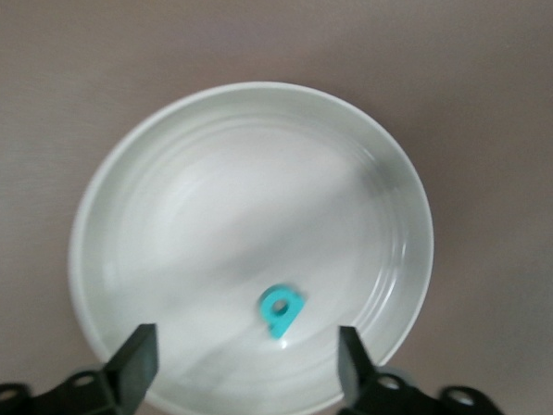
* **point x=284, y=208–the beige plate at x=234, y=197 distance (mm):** 30
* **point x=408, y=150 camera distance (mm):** 222
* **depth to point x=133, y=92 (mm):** 190
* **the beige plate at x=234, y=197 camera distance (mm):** 206
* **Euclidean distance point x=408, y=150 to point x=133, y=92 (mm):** 163
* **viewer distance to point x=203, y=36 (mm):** 190
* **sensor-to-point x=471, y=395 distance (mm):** 99
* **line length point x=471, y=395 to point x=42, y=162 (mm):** 216
